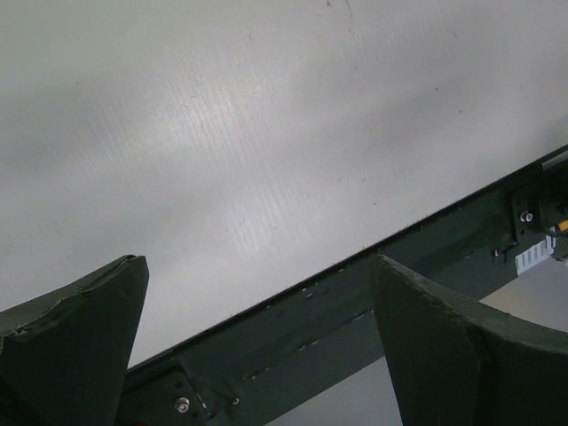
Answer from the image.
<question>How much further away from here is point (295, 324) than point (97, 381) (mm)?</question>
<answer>294</answer>
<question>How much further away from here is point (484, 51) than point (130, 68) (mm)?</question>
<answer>118</answer>
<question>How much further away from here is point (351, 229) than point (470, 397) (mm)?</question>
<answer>317</answer>
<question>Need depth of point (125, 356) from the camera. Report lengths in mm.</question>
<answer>124</answer>
